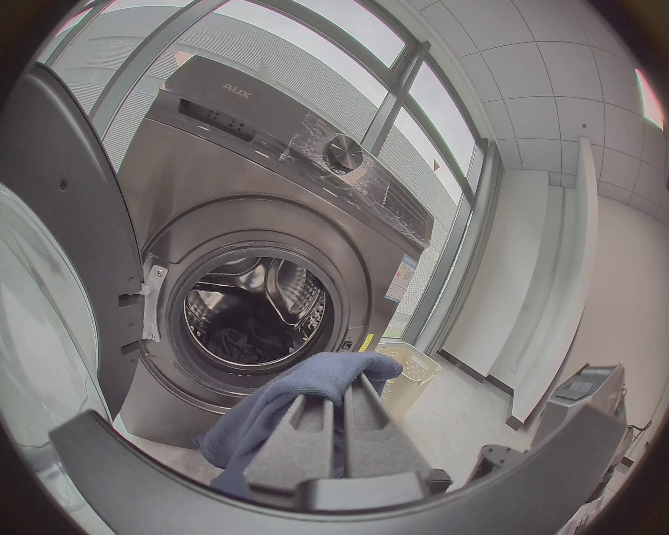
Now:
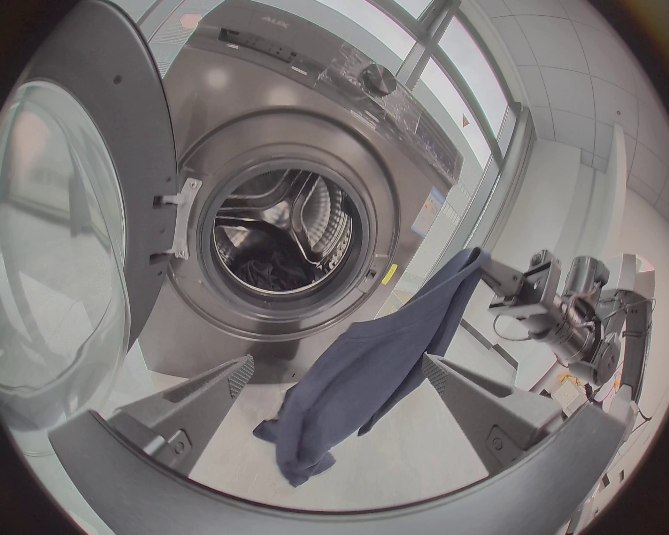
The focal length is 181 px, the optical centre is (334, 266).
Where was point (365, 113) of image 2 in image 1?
[330, 193]
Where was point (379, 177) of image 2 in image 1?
[348, 254]
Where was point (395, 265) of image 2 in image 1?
[371, 335]
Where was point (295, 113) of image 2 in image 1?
[259, 199]
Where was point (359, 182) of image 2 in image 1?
[328, 262]
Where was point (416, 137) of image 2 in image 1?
[385, 210]
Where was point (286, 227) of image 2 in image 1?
[262, 291]
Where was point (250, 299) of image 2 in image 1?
[224, 376]
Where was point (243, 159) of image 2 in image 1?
[208, 248]
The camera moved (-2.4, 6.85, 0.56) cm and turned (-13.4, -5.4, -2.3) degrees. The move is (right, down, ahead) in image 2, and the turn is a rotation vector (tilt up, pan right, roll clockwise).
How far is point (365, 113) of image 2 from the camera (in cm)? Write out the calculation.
Same point in image 1: (330, 193)
Lens distortion: too large to triangulate
Depth by eye ≈ 23.2 cm
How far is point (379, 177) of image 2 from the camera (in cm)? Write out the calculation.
Same point in image 1: (348, 254)
Lens distortion: too large to triangulate
Depth by eye ≈ 30.8 cm
